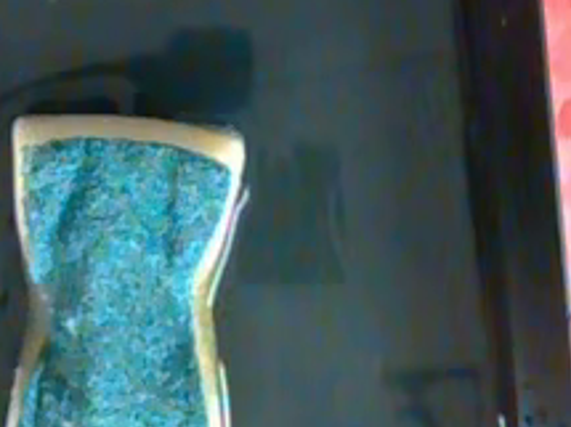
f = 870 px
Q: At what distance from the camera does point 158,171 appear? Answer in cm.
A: 19.4
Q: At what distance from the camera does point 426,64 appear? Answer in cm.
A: 22.3
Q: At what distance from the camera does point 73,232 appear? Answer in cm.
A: 19.6
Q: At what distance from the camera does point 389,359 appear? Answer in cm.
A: 23.6
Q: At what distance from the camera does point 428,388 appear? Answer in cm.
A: 23.8
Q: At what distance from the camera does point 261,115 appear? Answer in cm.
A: 22.2
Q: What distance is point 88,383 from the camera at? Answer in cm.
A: 20.1
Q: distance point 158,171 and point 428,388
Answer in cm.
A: 9.7
